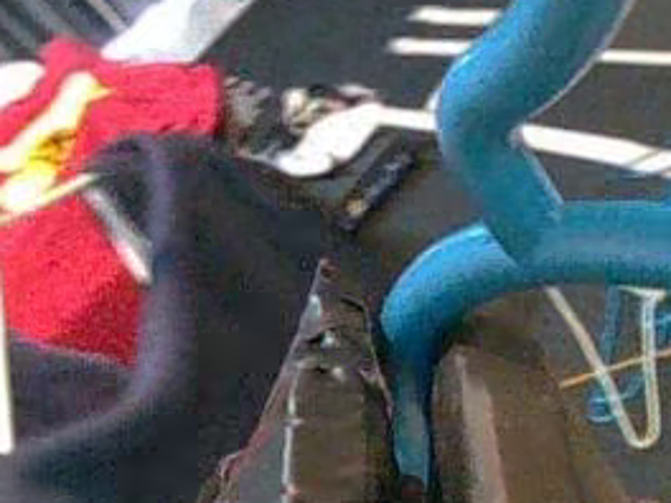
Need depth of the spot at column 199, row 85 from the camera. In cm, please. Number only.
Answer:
134.8
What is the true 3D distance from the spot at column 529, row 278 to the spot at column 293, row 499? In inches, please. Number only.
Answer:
1.0
